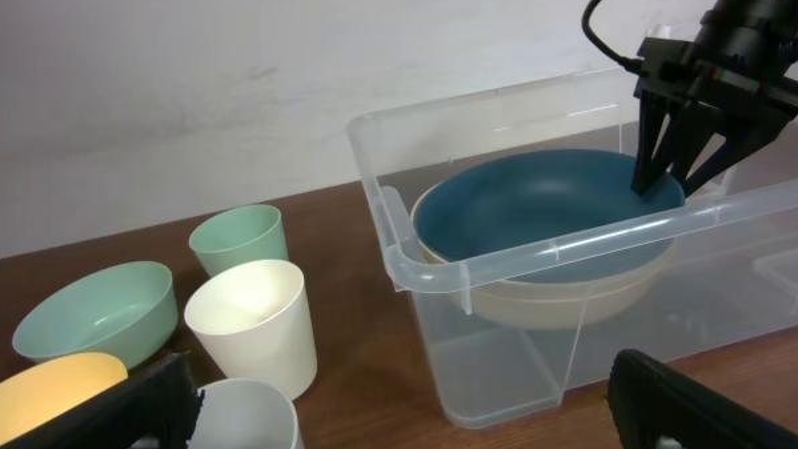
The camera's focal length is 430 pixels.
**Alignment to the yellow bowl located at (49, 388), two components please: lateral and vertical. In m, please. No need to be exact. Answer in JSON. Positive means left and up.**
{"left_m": 0.25, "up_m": -0.17}

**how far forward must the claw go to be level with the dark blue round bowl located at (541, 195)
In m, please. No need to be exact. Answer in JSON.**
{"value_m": 0.32}

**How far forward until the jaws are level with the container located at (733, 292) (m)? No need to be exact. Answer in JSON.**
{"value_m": 0.14}

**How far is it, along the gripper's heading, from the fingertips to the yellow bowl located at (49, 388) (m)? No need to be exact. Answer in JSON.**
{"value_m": 0.15}

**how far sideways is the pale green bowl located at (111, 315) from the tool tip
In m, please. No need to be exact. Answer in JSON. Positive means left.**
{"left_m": 0.29}

